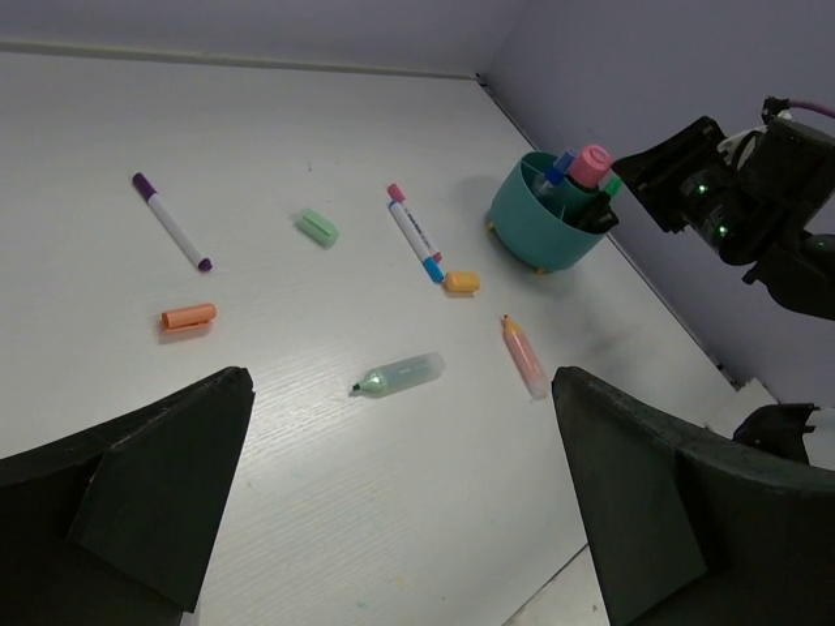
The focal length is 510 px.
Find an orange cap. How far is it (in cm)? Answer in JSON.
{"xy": [187, 318], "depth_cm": 41.2}
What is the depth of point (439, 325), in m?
0.552
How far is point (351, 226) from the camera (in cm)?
57.9
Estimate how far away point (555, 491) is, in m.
0.497
